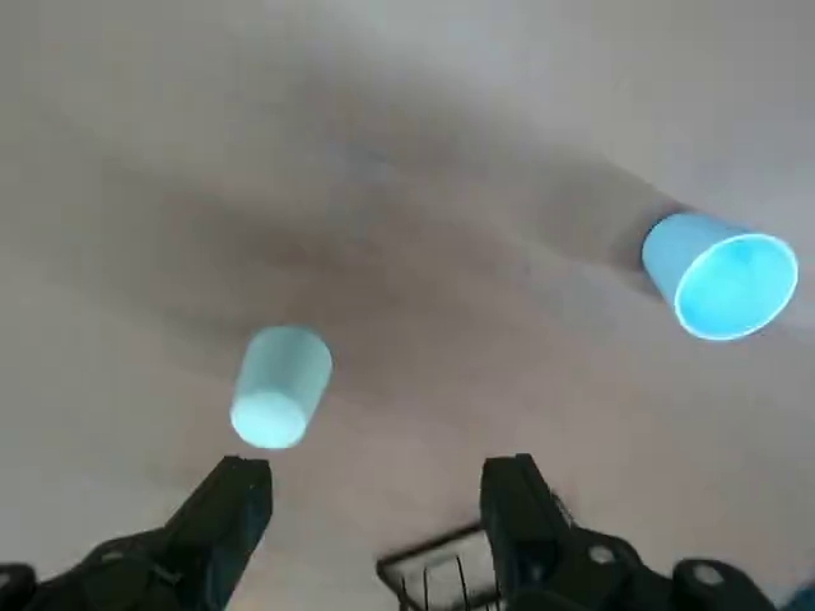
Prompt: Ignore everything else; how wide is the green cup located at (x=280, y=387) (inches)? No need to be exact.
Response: 3

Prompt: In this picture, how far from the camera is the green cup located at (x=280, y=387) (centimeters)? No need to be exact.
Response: 37

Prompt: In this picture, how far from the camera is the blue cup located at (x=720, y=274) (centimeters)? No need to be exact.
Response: 38

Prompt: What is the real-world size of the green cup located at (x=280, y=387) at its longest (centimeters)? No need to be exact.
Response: 11

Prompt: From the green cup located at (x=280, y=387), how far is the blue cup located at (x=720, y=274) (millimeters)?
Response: 347

